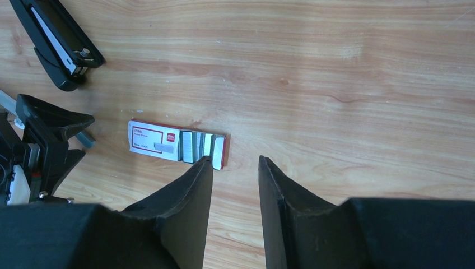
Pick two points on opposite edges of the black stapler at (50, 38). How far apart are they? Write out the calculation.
True size ≈ 6.0 cm
Opposite edges: (34, 50), (75, 21)
Size in the image = sqrt((75 - 34)^2 + (50 - 21)^2) = 50 px
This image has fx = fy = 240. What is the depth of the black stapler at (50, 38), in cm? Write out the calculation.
Depth = focal length * true size / size in the image = 240 * 6.0 / 50 = 28.8 cm
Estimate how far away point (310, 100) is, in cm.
23.9
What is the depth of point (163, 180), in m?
0.305
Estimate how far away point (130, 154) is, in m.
0.312
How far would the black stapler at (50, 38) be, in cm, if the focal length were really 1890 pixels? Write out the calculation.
Depth = focal length * true size / size in the image = 1890 * 6.0 / 50 = 226.8 cm
